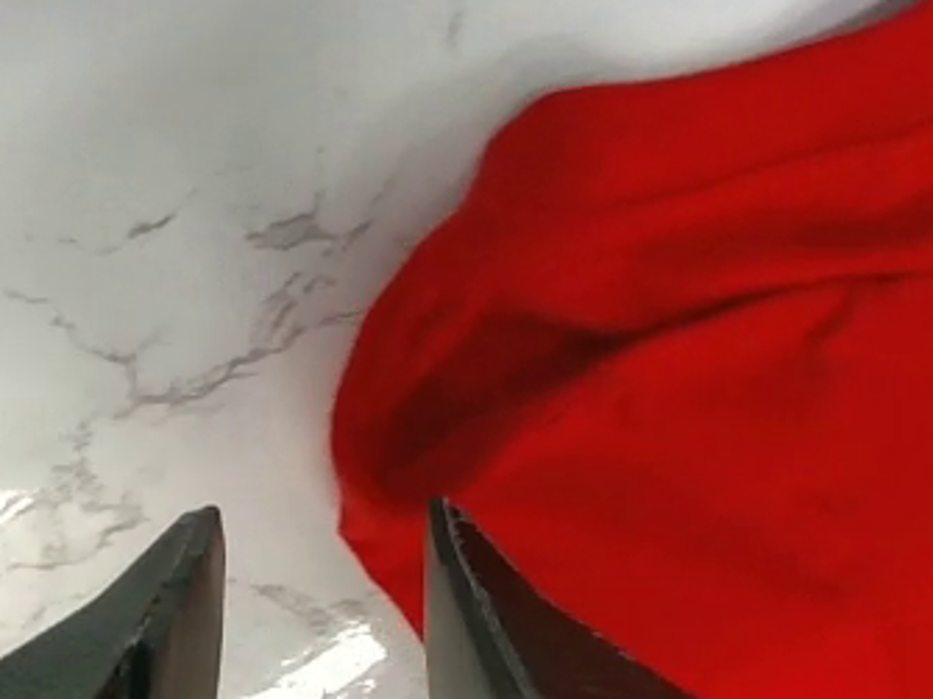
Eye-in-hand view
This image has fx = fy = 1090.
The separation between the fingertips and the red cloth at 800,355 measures 4.0 in.
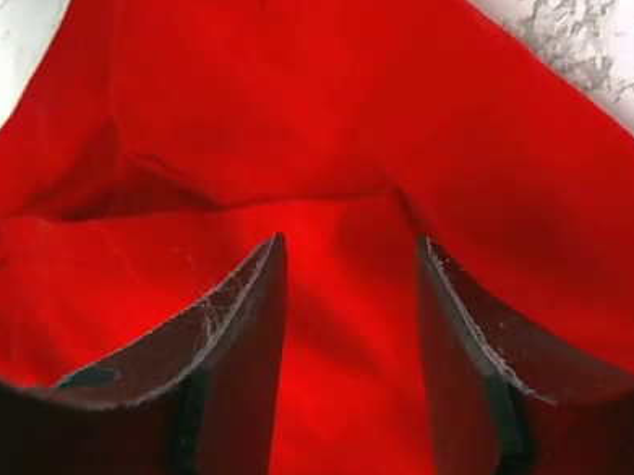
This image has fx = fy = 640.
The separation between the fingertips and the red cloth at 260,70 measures 2.4 in.
